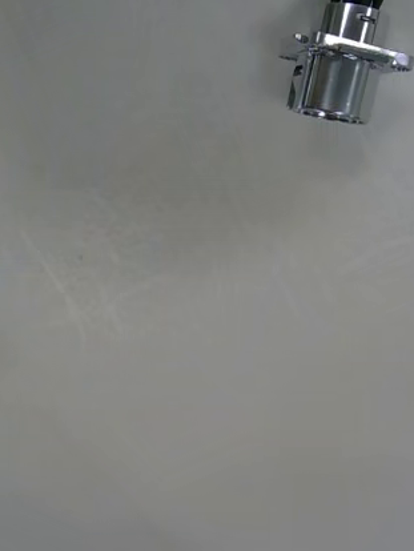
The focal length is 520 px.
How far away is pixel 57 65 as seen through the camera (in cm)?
20.7

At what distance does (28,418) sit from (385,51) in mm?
282

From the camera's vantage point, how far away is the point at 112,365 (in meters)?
0.279

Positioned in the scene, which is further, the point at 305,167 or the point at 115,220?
the point at 115,220

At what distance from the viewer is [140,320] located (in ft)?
0.844

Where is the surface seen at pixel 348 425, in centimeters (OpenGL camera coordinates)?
(7.0, -7.4, -25.0)

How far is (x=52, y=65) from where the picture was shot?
0.207 m

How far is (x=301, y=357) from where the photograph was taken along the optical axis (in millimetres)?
238

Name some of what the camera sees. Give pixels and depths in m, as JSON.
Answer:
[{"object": "socket", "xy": [338, 71], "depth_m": 0.167}]

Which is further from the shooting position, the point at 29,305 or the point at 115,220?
the point at 29,305

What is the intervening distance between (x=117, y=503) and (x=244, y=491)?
9.9cm

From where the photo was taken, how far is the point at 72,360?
11.26 inches

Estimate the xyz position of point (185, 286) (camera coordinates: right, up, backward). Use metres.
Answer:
(-0.010, -0.006, -0.239)

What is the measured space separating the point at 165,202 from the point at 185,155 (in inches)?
0.90

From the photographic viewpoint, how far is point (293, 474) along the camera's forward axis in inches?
10.98

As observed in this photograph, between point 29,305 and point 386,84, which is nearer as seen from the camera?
point 386,84

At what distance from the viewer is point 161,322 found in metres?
0.254

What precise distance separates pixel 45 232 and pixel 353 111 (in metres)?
0.147
